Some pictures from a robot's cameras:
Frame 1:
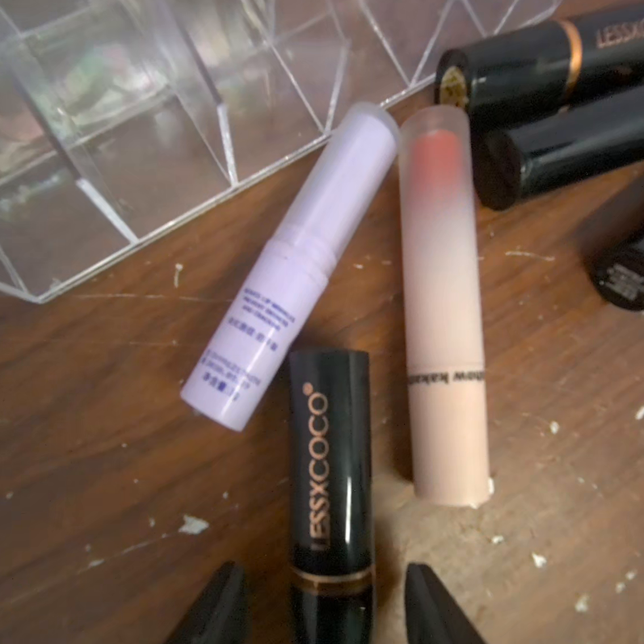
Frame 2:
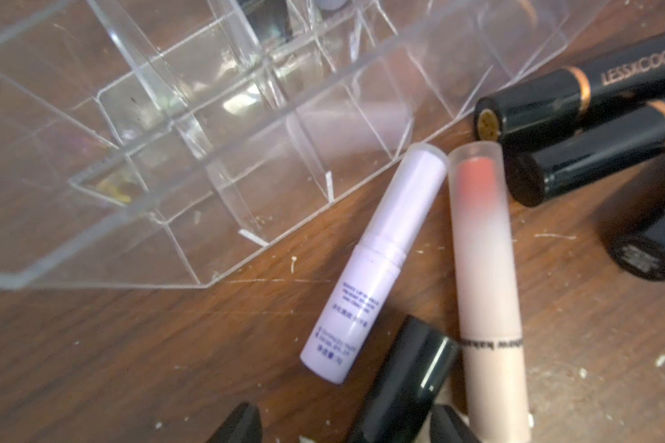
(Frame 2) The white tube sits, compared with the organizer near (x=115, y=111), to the right in the photo.
